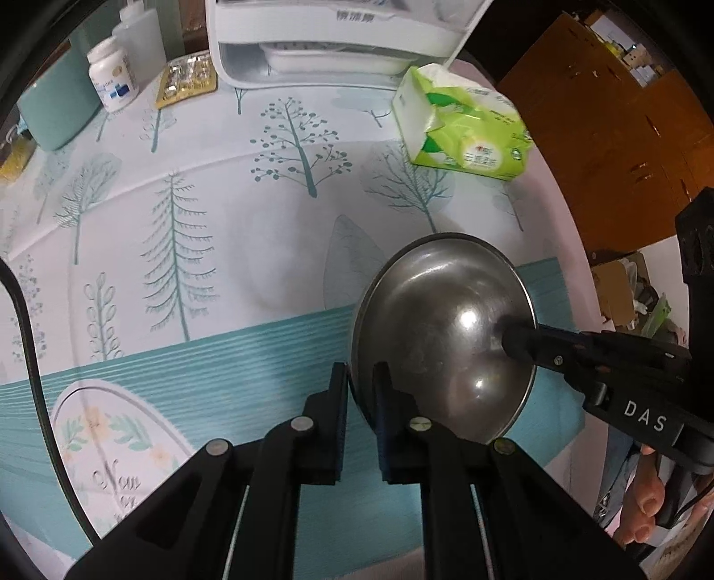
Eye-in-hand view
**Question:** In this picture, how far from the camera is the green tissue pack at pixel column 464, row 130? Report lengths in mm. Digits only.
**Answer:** 196

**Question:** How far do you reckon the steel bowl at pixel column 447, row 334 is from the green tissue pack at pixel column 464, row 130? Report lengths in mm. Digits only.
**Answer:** 184

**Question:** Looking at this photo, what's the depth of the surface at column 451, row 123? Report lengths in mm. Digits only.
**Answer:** 190

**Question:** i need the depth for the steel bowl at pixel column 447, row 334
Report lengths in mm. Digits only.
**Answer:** 143

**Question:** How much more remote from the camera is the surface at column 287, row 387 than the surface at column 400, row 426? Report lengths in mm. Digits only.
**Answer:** 94

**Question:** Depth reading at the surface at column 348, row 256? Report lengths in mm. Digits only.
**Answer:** 198

